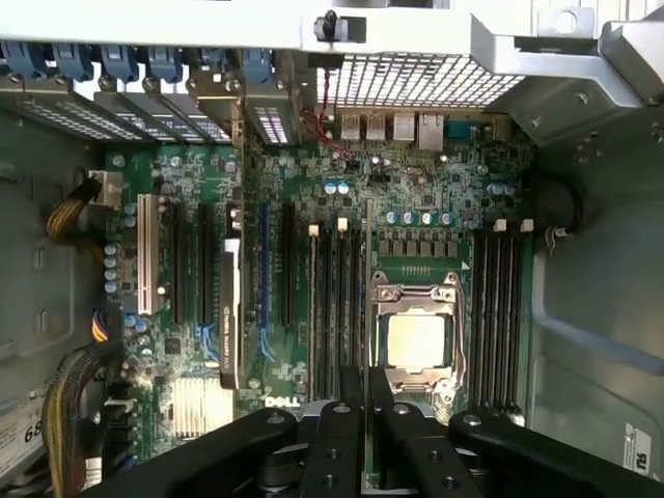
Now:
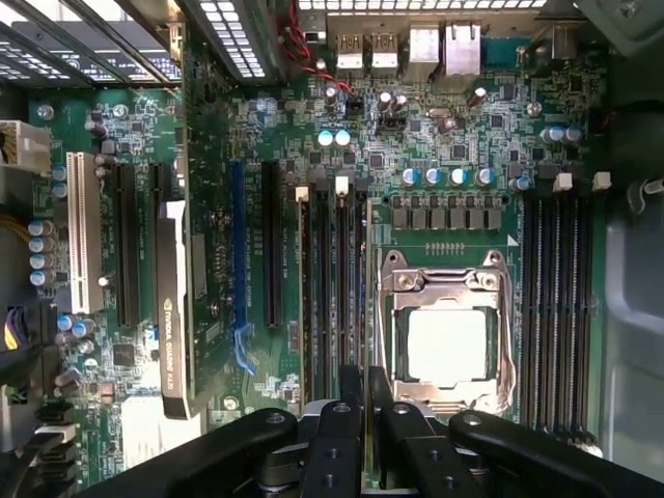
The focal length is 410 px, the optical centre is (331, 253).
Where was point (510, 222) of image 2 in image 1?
[464, 252]
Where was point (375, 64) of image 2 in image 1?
[368, 137]
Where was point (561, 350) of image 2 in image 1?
[499, 346]
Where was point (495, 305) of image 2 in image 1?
[451, 312]
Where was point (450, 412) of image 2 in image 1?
[418, 391]
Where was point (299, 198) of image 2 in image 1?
[312, 234]
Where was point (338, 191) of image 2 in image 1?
[340, 228]
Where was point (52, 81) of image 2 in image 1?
[127, 140]
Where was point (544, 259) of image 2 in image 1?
[487, 280]
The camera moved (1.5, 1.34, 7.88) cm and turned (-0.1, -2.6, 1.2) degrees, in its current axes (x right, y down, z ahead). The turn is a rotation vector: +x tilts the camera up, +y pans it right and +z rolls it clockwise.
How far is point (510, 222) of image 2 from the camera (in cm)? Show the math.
In image 1: (464, 252)
Lens distortion: small
Without the rotation = (464, 252) rotated by (0.1, 2.6, -1.2) degrees = (485, 248)
Disparity in y = 248 − 222 = 26 px
Pixels from centre = 248 − 253 = -5 px
Depth = (focal length × move down − pixels from centre × move ahead) ÷ disparity = (410 × 1.34 − (-5) × 7.88) ÷ 26 = (549.4 − (-39.4)) ÷ 26 = 588.8 ÷ 26 = 22.6 cm
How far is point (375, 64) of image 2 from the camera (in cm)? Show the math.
In image 1: (368, 137)
Lens distortion: small
Without the rotation = (368, 137) rotated by (0.1, 2.6, -1.2) degrees = (384, 135)
Disparity in y = 135 − 64 = 71 px
Pixels from centre = 135 − 253 = -118 px
Depth = (focal length × move down − pixels from centre × move ahead) ÷ disparity = (410 × 1.34 − (-118) × 7.88) ÷ 71 = (549.4 − (-929.84)) ÷ 71 = 1479.24 ÷ 71 = 20.8 cm
